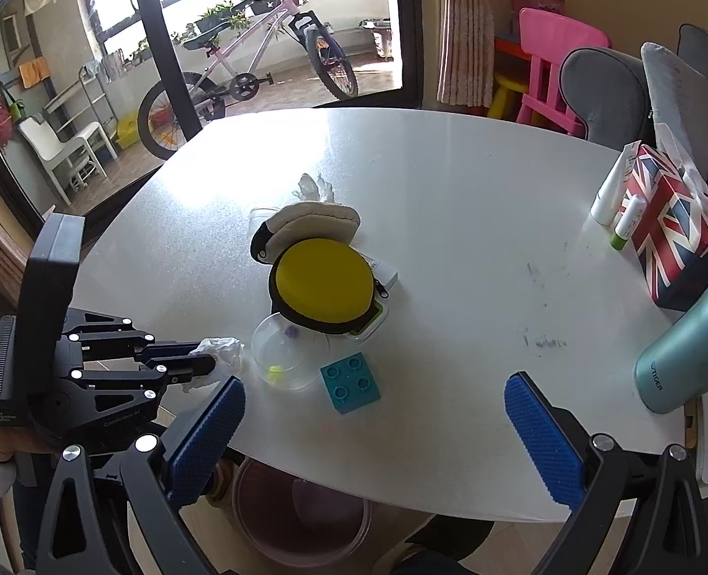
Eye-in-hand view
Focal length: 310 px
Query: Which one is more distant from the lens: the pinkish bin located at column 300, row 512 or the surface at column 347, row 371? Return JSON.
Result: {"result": "pinkish bin located at column 300, row 512"}
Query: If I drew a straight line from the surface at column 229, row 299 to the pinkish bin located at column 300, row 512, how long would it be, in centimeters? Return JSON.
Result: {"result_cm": 48.9}
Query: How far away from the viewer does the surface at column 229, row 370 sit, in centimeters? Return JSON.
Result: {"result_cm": 22.4}
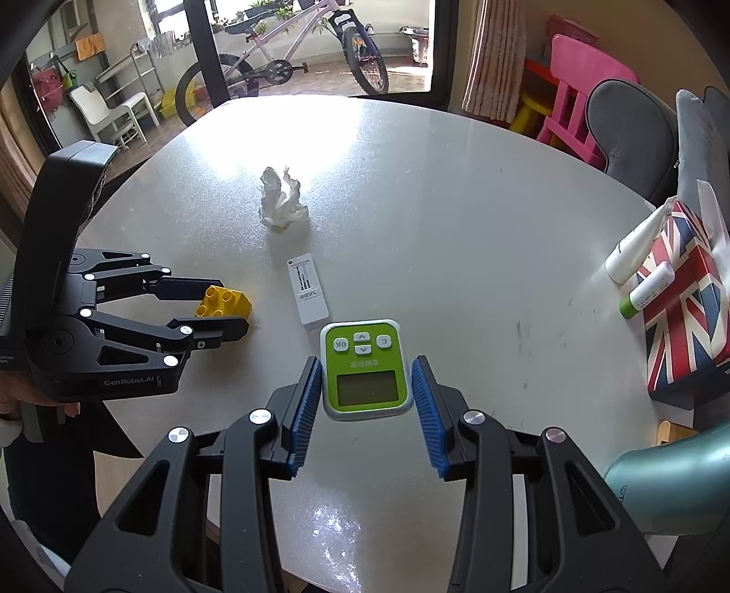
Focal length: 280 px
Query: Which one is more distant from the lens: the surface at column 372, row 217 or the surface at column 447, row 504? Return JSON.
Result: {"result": "surface at column 372, row 217"}
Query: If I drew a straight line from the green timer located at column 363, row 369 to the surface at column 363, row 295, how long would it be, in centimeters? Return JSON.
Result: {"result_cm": 8.3}
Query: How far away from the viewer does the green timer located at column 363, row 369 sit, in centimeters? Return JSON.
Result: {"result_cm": 12.0}
